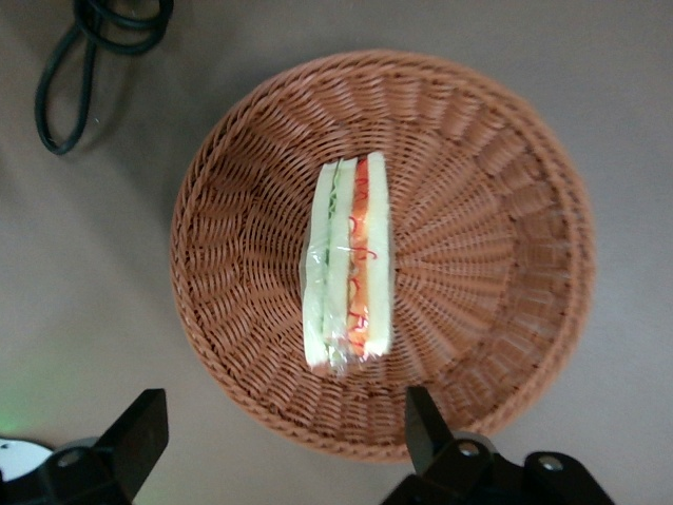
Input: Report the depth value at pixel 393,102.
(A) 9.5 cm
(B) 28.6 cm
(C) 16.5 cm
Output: (B) 28.6 cm
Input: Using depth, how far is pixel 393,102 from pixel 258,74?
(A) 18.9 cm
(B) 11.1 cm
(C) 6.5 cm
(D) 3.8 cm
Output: (B) 11.1 cm
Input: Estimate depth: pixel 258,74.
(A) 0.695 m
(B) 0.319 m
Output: (B) 0.319 m
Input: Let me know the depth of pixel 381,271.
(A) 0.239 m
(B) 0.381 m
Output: (A) 0.239 m
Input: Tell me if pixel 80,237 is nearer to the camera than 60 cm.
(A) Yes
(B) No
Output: (A) Yes
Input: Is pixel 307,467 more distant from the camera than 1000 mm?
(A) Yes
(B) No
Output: (B) No
